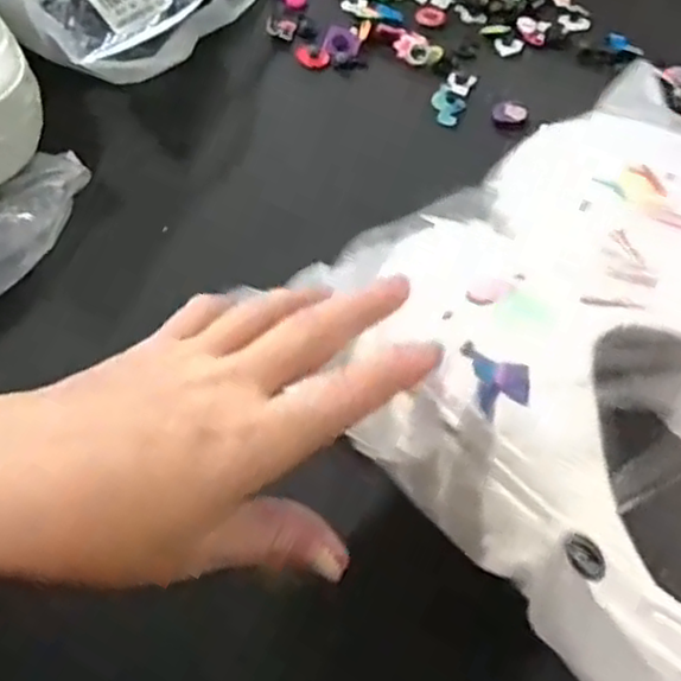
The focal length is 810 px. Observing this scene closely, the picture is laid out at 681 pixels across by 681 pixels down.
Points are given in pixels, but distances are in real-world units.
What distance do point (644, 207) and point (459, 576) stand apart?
0.188m

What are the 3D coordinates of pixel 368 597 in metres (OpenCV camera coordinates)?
(0.010, 0.114, 0.399)

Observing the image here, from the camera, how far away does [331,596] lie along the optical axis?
1.302 ft

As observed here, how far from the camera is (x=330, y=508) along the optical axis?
0.394 metres

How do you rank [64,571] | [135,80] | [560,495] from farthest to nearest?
1. [135,80]
2. [560,495]
3. [64,571]

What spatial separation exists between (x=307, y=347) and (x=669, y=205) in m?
0.196

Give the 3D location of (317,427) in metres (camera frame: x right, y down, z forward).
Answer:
(-0.009, 0.026, 0.267)

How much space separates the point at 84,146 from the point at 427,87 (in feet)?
0.919

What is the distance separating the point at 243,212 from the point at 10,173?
0.162 meters

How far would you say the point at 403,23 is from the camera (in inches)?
26.77

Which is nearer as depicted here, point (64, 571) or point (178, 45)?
point (64, 571)

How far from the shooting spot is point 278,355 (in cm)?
27.8

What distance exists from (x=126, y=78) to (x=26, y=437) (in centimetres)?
39.1

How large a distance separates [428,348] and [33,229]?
0.320 m

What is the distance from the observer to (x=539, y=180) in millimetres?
402

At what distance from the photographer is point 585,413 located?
30.2cm

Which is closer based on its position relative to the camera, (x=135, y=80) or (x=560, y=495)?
(x=560, y=495)

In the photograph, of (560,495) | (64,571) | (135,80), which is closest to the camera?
(64,571)

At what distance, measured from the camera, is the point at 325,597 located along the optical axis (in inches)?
15.60

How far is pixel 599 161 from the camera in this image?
404 mm

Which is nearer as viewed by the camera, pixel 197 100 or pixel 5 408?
pixel 5 408

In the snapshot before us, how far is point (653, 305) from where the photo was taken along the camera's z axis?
0.341m

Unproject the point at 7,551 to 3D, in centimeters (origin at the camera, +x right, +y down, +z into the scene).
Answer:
(-9.6, 5.9, 23.3)
